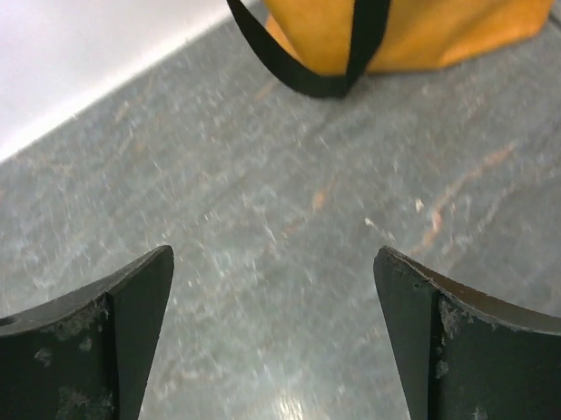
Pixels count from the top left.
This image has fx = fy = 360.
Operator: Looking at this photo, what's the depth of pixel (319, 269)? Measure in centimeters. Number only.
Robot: 34.2
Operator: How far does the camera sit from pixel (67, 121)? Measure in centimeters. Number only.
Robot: 58.7
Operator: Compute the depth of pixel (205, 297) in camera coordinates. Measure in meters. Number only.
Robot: 0.378
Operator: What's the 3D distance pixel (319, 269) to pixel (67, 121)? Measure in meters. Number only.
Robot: 0.506
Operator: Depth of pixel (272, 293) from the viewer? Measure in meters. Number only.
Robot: 0.351
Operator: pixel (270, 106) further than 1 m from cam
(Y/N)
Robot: N
